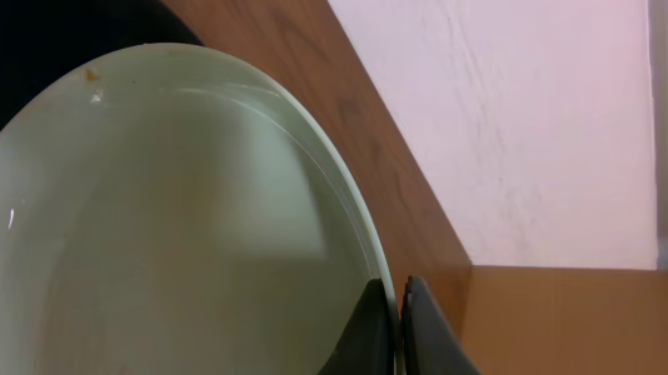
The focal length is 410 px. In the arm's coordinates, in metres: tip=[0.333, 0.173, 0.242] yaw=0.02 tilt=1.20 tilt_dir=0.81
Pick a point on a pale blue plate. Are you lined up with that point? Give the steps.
Pale blue plate: at (177, 226)
Where the gripper would land if lowered vertically: (152, 299)
Error right in the image ≈ -0.001 m
Error up in the image ≈ 0.024 m
Image right, in the arm's axes = (cos(yaw), sin(yaw)) = (cos(0.02), sin(0.02)) = (1.000, 0.020)
Image up, in the arm's axes = (-sin(yaw), cos(yaw)) = (-0.020, 1.000)
Move = error right · image right + error up · image up = -0.001 · (1.000, 0.020) + 0.024 · (-0.020, 1.000) = (-0.001, 0.024) m
New position = tip + move = (0.333, 0.173) + (-0.001, 0.024) = (0.332, 0.197) m
Distance to move = √((-0.001)² + 0.024²) = 0.024 m
Lined up (within 0.02 m)? 0.024 ≥ 0.02, so no
